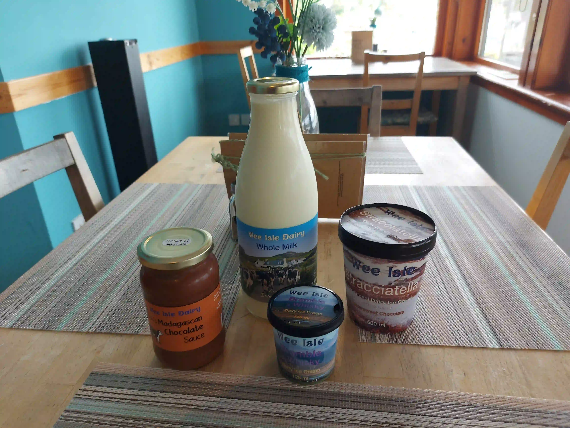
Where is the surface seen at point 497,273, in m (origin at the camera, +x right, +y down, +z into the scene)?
(0.31, 0.09, 0.57)

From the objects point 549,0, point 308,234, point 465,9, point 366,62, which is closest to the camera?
point 308,234

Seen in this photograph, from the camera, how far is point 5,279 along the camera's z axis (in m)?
1.29

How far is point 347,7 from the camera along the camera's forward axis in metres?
2.80

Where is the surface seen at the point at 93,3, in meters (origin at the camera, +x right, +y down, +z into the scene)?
(-0.75, -0.82, 1.54)

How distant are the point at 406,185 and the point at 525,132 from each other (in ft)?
3.91

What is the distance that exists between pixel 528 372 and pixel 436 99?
2661mm

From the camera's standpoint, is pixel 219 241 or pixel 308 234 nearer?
pixel 308 234

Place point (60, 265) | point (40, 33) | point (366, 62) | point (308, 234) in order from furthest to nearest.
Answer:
1. point (366, 62)
2. point (40, 33)
3. point (60, 265)
4. point (308, 234)

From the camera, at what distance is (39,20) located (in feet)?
4.09

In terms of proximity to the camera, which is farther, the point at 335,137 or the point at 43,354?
the point at 335,137

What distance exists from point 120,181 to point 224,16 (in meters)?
1.62

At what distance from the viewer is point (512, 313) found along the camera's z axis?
0.49m

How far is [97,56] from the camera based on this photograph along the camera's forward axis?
4.80 ft

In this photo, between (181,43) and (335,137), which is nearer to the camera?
(335,137)

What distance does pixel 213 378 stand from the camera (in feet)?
1.36

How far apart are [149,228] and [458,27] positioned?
108 inches

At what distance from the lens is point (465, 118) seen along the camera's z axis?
97.7 inches

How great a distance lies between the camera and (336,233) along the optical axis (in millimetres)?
710

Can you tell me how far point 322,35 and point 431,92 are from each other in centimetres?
240

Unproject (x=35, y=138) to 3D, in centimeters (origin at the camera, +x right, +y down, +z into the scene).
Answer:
(-79, -24, 125)

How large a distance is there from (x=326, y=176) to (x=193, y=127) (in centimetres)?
233

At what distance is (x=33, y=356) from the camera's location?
1.47ft
